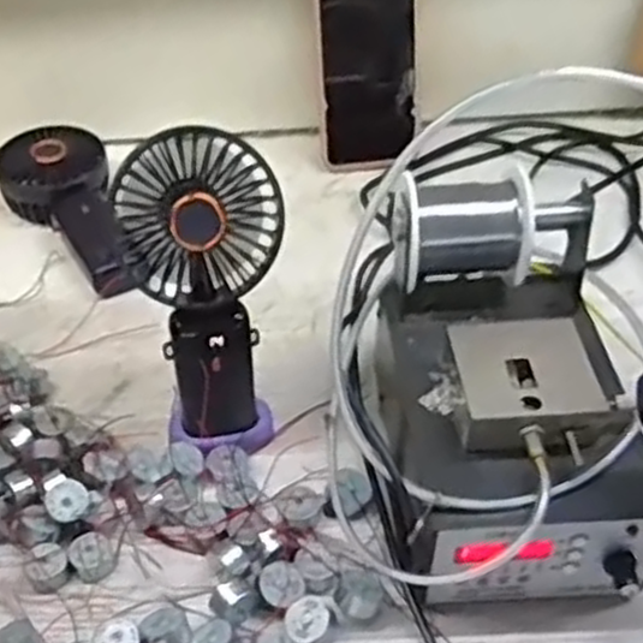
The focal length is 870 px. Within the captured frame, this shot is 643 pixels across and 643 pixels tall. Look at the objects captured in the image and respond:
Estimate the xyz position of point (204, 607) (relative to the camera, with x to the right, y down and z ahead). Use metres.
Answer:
(-0.059, 0.146, 0.430)

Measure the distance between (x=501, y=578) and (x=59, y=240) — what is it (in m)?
0.413

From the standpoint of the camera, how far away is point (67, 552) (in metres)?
0.444

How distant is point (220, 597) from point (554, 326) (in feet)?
0.709

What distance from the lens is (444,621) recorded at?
43.4 centimetres

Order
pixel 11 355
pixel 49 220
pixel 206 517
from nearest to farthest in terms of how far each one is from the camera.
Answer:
1. pixel 206 517
2. pixel 11 355
3. pixel 49 220

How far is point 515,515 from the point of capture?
40.0 centimetres

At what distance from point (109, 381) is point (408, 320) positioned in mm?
199

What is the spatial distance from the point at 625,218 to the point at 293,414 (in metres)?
0.307

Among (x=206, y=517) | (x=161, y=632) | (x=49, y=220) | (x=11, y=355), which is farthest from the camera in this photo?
(x=49, y=220)

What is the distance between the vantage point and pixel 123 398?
547 mm

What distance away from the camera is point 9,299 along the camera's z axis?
62.2 centimetres

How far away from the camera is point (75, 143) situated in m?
0.703

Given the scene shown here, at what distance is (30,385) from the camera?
0.547m

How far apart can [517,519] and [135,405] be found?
0.254 meters

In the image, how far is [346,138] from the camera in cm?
99.2

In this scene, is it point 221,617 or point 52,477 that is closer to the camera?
point 221,617

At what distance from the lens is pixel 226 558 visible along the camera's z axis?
432 mm

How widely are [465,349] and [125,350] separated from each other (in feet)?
0.794

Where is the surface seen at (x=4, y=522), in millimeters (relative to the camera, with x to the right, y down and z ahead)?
(-174, 109, 457)

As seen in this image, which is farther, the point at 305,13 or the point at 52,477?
the point at 305,13

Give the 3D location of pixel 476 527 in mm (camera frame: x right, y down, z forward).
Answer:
(72, 95, 403)

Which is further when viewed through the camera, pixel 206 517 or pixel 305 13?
pixel 305 13
